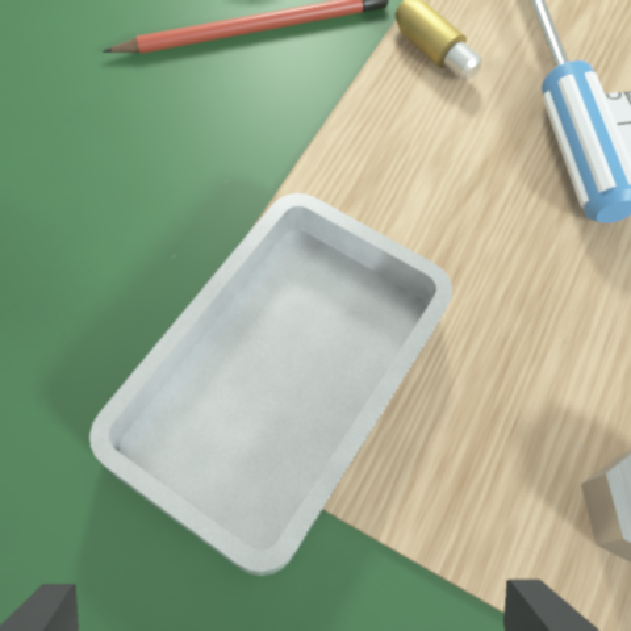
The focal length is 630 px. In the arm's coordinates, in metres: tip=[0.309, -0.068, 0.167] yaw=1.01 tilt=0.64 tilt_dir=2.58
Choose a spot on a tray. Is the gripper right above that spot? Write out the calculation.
Tray: at (272, 380)
Going straight down, the gripper lands at: (281, 611)
Error right in the image ≈ -0.002 m
Error up in the image ≈ 0.072 m
Image right, in the arm's axes = (cos(yaw), sin(yaw)) = (cos(1.01), sin(1.01)) = (0.532, 0.847)
Image up, in the arm's axes = (-sin(yaw), cos(yaw)) = (-0.847, 0.532)
Move = error right × image right + error up × image up = -0.002 × (0.532, 0.847) + 0.072 × (-0.847, 0.532) = (-0.062, 0.037) m
Goal = tip + move = (0.309, -0.068) + (-0.062, 0.037) = (0.247, -0.031) m
Length of the move = √((-0.062)² + 0.037²) = 0.072 m
Lined up (within 0.02 m)? 0.072 ≥ 0.02, so no
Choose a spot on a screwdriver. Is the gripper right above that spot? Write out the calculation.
Screwdriver: at (586, 130)
Going straight down, the gripper lands at: (281, 611)
Error right in the image ≈ 0.119 m
Error up in the image ≈ 0.167 m
Image right, in the arm's axes = (cos(yaw), sin(yaw)) = (cos(1.01), sin(1.01)) = (0.532, 0.847)
Image up, in the arm's axes = (-sin(yaw), cos(yaw)) = (-0.847, 0.532)
Move = error right × image right + error up × image up = 0.119 × (0.532, 0.847) + 0.167 × (-0.847, 0.532) = (-0.078, 0.190) m
Goal = tip + move = (0.309, -0.068) + (-0.078, 0.190) = (0.231, 0.122) m
Length of the move = √((-0.078)² + 0.190²) = 0.205 m
Lined up (within 0.02 m)? 0.205 ≥ 0.02, so no
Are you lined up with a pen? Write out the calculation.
Pen: at (246, 25)
Going straight down, the gripper lands at: (281, 611)
Error right in the image ≈ -0.014 m
Error up in the image ≈ 0.243 m
Image right, in the arm's axes = (cos(yaw), sin(yaw)) = (cos(1.01), sin(1.01)) = (0.532, 0.847)
Image up, in the arm's axes = (-sin(yaw), cos(yaw)) = (-0.847, 0.532)
Move = error right × image right + error up × image up = -0.014 × (0.532, 0.847) + 0.243 × (-0.847, 0.532) = (-0.213, 0.117) m
Goal = tip + move = (0.309, -0.068) + (-0.213, 0.117) = (0.096, 0.049) m
Length of the move = √((-0.213)² + 0.117²) = 0.243 m
Lined up (within 0.02 m)? 0.243 ≥ 0.02, so no
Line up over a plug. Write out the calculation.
Plug: at (437, 38)
Going straight down, the gripper lands at: (281, 611)
Error right in the image ≈ 0.069 m
Error up in the image ≈ 0.224 m
Image right, in the arm's axes = (cos(yaw), sin(yaw)) = (cos(1.01), sin(1.01)) = (0.532, 0.847)
Image up, in the arm's axes = (-sin(yaw), cos(yaw)) = (-0.847, 0.532)
Move = error right × image right + error up × image up = 0.069 × (0.532, 0.847) + 0.224 × (-0.847, 0.532) = (-0.153, 0.178) m
Goal = tip + move = (0.309, -0.068) + (-0.153, 0.178) = (0.156, 0.110) m
Length of the move = √((-0.153)² + 0.178²) = 0.235 m
Lined up before moving (within 0.02 m)? 0.235 ≥ 0.02, so no
